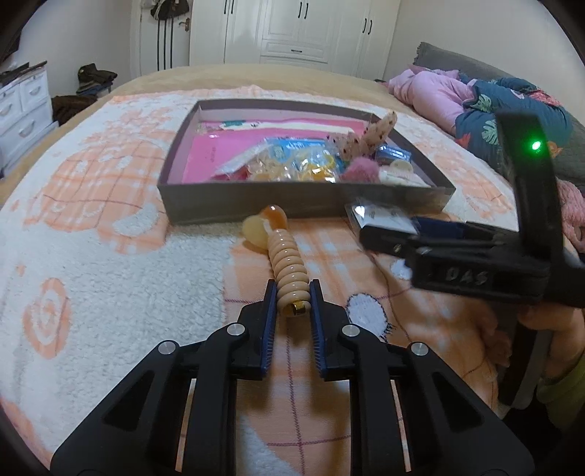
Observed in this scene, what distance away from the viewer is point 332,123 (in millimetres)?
344

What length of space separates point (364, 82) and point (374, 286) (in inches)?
59.93

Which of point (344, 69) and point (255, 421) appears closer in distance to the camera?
point (255, 421)

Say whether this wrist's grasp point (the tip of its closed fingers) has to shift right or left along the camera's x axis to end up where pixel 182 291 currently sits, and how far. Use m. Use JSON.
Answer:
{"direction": "left", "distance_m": 0.064}

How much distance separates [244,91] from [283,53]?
216.8cm

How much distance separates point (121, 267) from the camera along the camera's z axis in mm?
120

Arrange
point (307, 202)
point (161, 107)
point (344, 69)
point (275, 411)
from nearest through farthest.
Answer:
point (275, 411), point (307, 202), point (161, 107), point (344, 69)

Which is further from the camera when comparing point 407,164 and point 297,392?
point 407,164

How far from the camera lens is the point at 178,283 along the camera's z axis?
0.401 ft

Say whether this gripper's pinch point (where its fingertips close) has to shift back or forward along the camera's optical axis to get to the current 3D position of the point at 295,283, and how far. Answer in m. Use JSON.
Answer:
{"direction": "back", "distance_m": 0.021}

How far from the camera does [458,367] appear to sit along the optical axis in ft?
0.326

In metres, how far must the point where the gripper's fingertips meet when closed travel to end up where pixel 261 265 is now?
0.027

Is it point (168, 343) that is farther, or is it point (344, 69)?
point (344, 69)

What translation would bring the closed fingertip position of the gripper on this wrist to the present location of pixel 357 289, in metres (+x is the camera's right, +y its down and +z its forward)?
(0.043, 0.002, 0.009)

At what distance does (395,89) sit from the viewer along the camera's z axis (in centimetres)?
99.3

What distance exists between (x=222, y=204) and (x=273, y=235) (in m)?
0.046

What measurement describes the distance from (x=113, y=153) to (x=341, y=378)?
1.096 ft

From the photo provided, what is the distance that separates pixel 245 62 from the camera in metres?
1.890

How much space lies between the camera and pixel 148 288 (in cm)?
11.4

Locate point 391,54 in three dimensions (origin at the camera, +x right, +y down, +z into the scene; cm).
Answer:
(122.6, -221.9, 193.3)

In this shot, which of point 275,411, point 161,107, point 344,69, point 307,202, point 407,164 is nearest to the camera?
point 275,411

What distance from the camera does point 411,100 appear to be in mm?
794

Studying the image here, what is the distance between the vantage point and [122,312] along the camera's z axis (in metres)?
0.099

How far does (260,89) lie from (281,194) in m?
0.437

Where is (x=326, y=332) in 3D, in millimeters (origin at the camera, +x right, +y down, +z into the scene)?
(13, 37, 78)

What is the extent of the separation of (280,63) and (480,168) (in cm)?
240.0

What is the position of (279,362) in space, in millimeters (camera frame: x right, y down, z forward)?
(-6, 66, 101)
